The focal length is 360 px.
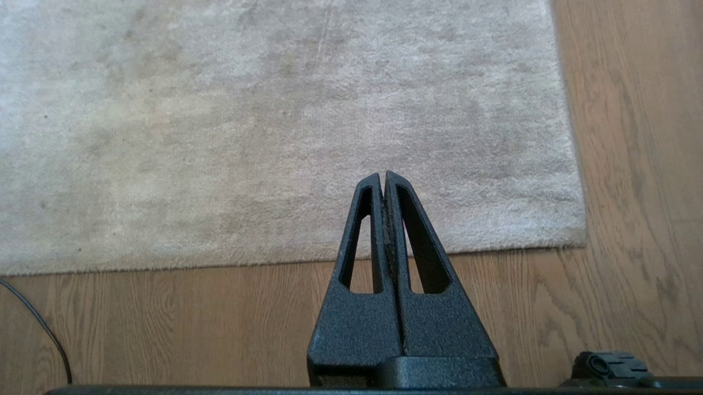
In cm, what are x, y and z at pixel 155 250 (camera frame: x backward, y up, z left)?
(-66.9, -8.8, 37.1)

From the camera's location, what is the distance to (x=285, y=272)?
2.115ft

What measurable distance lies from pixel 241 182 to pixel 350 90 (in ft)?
0.909

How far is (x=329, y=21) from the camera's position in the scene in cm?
73.3

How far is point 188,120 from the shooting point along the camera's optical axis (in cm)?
71.5

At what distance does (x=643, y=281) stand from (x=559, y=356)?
0.630 feet

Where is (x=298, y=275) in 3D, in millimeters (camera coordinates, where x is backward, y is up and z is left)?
(-642, -128, 96)

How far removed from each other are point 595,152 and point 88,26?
3.552 feet

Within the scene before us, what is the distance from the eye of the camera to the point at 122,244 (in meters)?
0.677

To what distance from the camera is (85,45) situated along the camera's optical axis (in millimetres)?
771

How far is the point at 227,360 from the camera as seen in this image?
2.059 ft

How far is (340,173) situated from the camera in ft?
2.180

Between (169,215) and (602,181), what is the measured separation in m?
0.802

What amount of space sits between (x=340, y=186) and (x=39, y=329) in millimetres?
632

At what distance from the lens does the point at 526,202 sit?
0.619 meters

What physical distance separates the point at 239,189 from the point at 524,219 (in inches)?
20.48

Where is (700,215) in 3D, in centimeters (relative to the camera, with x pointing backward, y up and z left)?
(-60.4, -1.8, -59.9)

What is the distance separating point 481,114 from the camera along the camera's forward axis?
2.185 feet
